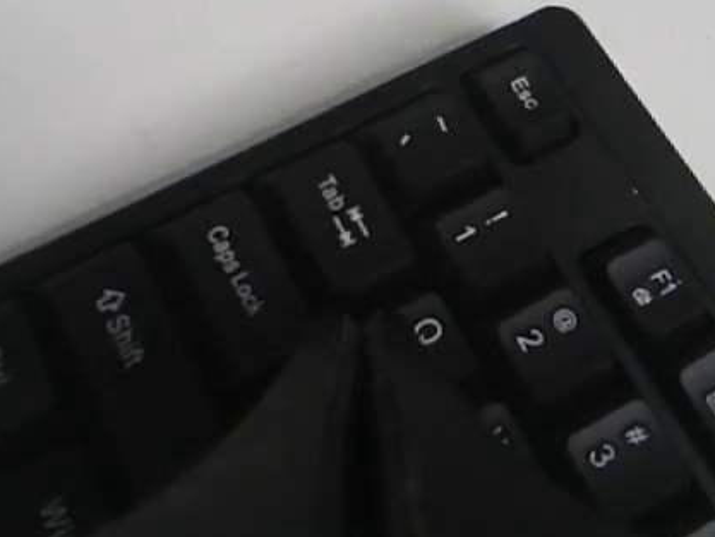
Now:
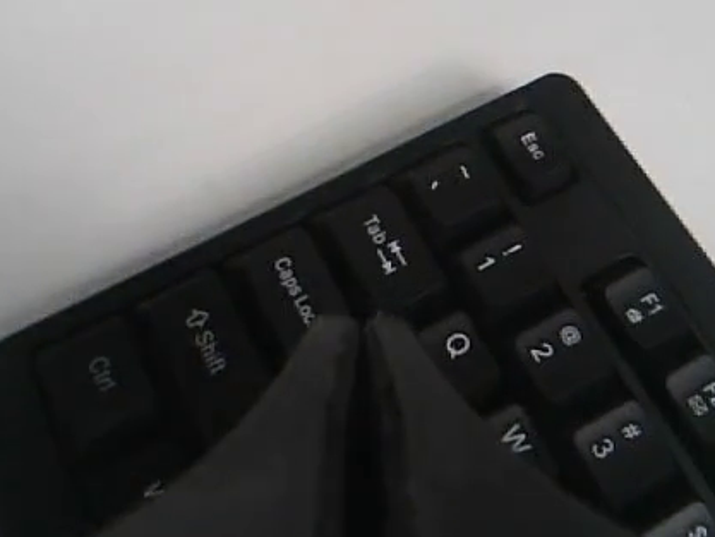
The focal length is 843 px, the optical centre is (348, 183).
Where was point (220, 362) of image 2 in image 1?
[137, 353]
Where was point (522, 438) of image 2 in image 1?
[505, 443]
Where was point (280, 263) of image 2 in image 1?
[214, 233]
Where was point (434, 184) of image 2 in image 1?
[405, 138]
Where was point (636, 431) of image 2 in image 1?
[643, 435]
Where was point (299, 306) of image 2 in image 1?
[236, 285]
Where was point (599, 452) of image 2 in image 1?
[597, 460]
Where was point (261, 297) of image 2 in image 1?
[191, 274]
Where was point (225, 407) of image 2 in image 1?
[143, 409]
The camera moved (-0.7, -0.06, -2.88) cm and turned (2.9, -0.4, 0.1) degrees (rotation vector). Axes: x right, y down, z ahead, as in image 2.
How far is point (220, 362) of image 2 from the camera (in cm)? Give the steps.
Same point in image 1: (137, 353)
Lens distortion: small
With the camera's turn undone = (137, 353) rotated by (-2.9, 0.4, -0.1) degrees = (141, 398)
Parallax in x = 141 − 220 = -79 px
Pixels from centre = 141 − 348 = -207 px
Depth = (focal length × move right − pixels from centre × move ahead) / parallax = (843 × (-0.7) − (-207) × (-2.88)) / (-79) = (-590.1 − 596.16) / (-79) = -1186.26 / (-79) = 15.0 cm
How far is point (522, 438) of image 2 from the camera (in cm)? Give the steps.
Same point in image 1: (505, 443)
Lens distortion: small
With the camera's turn undone = (505, 443) rotated by (-2.9, 0.4, -0.1) degrees = (514, 491)
Parallax in y = 491 − 438 = 53 px
Pixels from centre = 491 − 183 = 308 px
Depth = (focal length × move down − pixels from centre × move ahead) / parallax = (843 × (-0.06) − 308 × (-2.88)) / 53 = (-50.58 − (-887.04)) / 53 = 836.46 / 53 = 15.8 cm
